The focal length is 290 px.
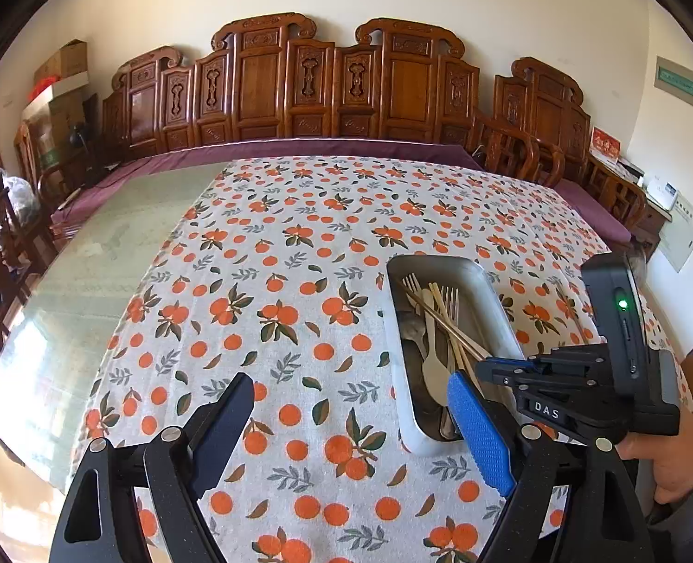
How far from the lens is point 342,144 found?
1111 mm

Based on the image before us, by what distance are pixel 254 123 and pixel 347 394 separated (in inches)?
53.31

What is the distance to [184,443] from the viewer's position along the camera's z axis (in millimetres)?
65

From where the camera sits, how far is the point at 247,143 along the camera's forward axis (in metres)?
1.160

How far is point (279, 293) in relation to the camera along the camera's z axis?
1.127ft

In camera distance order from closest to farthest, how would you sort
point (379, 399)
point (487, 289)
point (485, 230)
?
point (379, 399), point (487, 289), point (485, 230)

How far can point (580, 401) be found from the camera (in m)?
0.109

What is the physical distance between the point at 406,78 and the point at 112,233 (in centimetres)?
130.7

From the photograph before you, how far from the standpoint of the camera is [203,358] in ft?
0.889

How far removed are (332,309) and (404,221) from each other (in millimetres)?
229

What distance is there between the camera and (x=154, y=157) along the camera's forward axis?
1.147 meters

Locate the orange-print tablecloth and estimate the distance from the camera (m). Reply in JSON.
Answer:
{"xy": [277, 280], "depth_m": 0.360}

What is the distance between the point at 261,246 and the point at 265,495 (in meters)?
0.330

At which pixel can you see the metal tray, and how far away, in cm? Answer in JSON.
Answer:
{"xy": [480, 301], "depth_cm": 31.5}

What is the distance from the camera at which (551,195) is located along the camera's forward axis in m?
0.680

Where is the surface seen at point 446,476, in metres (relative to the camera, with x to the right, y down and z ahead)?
(0.088, 0.169, 0.195)

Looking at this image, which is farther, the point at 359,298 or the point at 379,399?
the point at 359,298

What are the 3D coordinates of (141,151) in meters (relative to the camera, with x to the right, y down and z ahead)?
(-1.163, -0.760, 1.185)

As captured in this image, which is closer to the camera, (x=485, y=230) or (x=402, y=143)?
(x=485, y=230)
